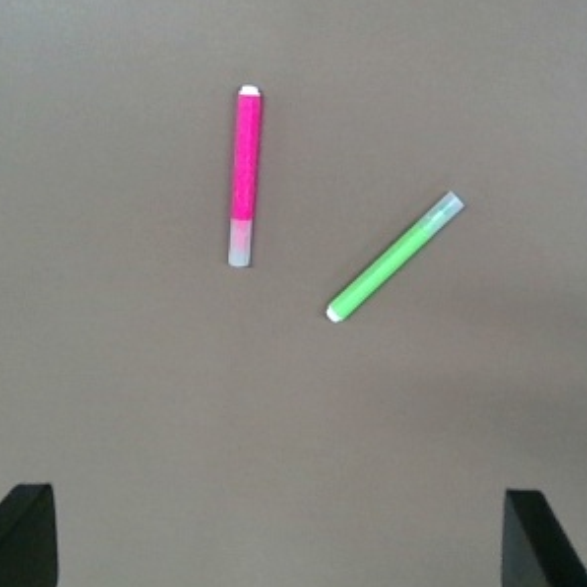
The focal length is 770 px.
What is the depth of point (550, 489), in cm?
61.9
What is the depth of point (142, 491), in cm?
61.4
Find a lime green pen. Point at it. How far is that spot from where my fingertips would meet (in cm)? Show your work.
Where the fingertips would meet: at (287, 509), depth ~ 16.4 cm
Lime green pen: at (414, 239), depth ~ 56.7 cm
Forward = object depth - fingertip depth = 56.7 - 16.4 = 40.3 cm
Right of the fingertips ~ 6.8 cm
Down from the fingertips ~ -5.4 cm
Total distance = sqrt(forward**2 + right**2 + down**2) = sqrt(40.3**2 + 6.8**2 + (-5.4)**2) = 41.2 cm
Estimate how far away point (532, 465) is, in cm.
61.4
